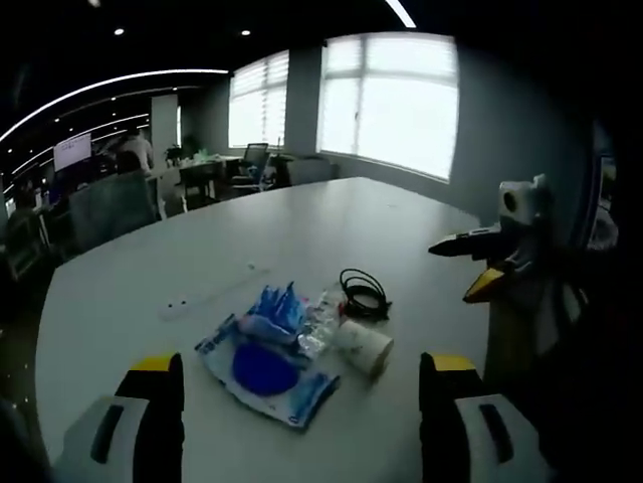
Estimate the camera's range to the point at (198, 109). (Unit: cm) Roughly is fine. Return JSON.
=> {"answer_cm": 432}
which one is more distant the point at (220, 369) or the point at (349, 193)
Return JSON.
=> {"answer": "point at (349, 193)"}
Range to the point at (209, 377)? (Unit: cm) Roughly is fine. Return JSON.
=> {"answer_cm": 28}
What's the distance from my viewpoint to the point at (451, 214)? (Unit: cm) Roughly is fine. Return JSON.
=> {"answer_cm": 112}
